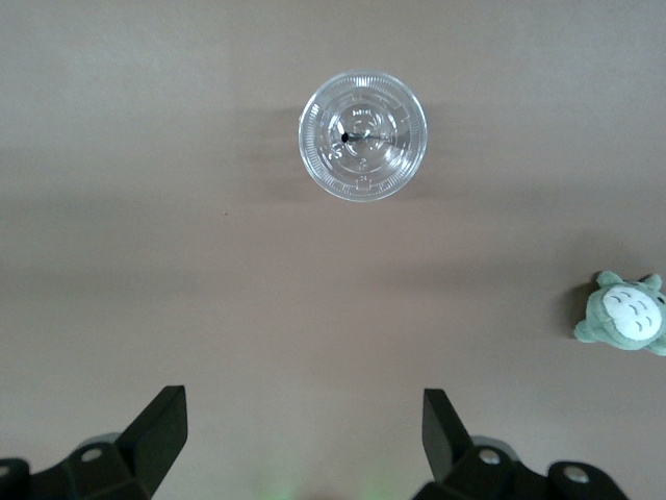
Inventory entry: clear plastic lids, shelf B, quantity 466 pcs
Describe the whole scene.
The camera looks down on a plain, pale surface with soft shadows. A clear round plastic item, like a cup or lid, sits near the top, and a green and white plush toy is at the right edge. Two black gripper fingers reach in from the bottom corners.
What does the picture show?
A clear round plastic item and a small green plush toy lie on a pale surface, with black gripper fingers at the bottom edge.
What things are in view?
Clear round plastic item, green plush toy, black gripper fingers
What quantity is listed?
The listed quantity is 466 pcs.
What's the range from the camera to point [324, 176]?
roughly 317 millimetres
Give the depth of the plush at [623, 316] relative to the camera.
roughly 447 millimetres
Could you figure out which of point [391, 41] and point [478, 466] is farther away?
point [391, 41]
